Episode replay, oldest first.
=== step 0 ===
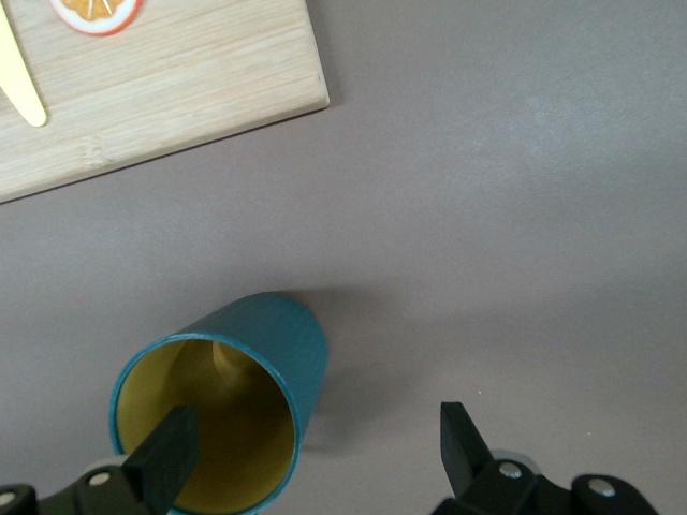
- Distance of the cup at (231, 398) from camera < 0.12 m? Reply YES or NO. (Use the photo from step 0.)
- NO.
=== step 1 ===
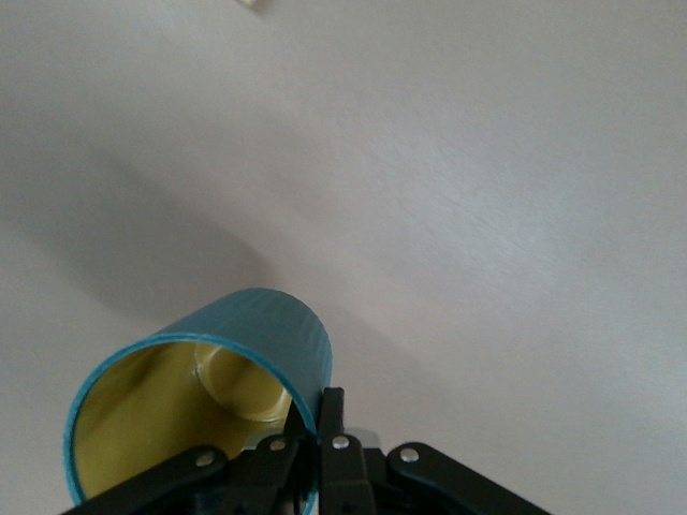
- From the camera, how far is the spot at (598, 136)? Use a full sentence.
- Relative to the camera, the spot at (598, 136) sits at a depth of 0.268 m.
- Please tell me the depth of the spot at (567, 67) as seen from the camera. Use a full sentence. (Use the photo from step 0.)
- The estimated depth of the spot at (567, 67) from the camera is 0.224 m.
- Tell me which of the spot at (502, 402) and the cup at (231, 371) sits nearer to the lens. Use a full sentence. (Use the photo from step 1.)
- Of the spot at (502, 402) and the cup at (231, 371), nearest the camera position is the cup at (231, 371).
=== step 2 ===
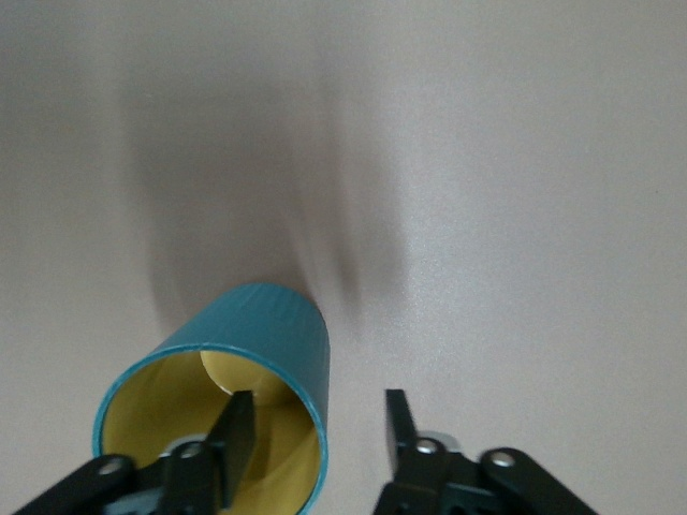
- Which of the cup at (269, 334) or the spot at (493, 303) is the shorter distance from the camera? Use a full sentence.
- Out of the cup at (269, 334) and the spot at (493, 303), closest to the camera is the cup at (269, 334).
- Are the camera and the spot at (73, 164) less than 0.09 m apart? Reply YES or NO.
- NO.
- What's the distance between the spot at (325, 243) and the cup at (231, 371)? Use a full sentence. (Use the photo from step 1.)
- The direct distance between the spot at (325, 243) and the cup at (231, 371) works out to 0.106 m.
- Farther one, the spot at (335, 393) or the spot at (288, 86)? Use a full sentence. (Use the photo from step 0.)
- Measured from the camera, the farther of the spot at (335, 393) and the spot at (288, 86) is the spot at (335, 393).
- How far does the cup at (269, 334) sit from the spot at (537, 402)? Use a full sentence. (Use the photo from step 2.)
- Going straight from the spot at (537, 402) to the cup at (269, 334) covers 0.171 m.
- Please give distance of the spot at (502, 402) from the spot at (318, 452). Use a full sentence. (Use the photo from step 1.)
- The actual distance between the spot at (502, 402) and the spot at (318, 452) is close to 0.236 m.
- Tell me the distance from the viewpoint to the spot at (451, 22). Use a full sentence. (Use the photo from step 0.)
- The camera is separated from the spot at (451, 22) by 0.227 m.
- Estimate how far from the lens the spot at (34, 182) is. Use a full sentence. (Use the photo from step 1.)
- The spot at (34, 182) is at a depth of 0.259 m.
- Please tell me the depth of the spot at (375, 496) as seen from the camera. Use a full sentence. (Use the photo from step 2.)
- The camera depth at the spot at (375, 496) is 0.252 m.
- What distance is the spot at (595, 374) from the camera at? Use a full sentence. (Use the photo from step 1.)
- The camera is separated from the spot at (595, 374) by 0.309 m.
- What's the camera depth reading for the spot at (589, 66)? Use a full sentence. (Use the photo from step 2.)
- The image puts the spot at (589, 66) at a depth of 0.209 m.
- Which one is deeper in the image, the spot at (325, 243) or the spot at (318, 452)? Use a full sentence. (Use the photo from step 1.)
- Comparing the spot at (318, 452) with the spot at (325, 243), the object at greater depth is the spot at (325, 243).
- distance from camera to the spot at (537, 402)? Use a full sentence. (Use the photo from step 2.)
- The distance between the lens and the spot at (537, 402) is 0.240 m.
